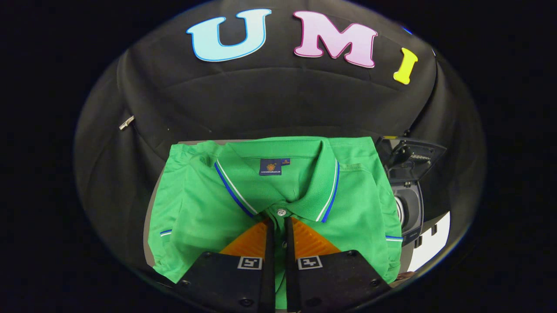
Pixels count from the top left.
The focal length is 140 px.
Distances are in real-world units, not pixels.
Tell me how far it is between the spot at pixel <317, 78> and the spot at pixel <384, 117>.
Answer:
I'd say 0.498 metres.
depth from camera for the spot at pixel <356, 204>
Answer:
Approximately 0.154 metres.
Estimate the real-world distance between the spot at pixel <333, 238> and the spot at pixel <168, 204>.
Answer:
About 0.231 metres apart.
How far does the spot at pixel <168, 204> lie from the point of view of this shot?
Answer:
Around 0.156 metres.
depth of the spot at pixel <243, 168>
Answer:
Somewhere near 0.182 metres.
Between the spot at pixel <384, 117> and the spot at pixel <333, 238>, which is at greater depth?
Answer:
The spot at pixel <384, 117> is further away.
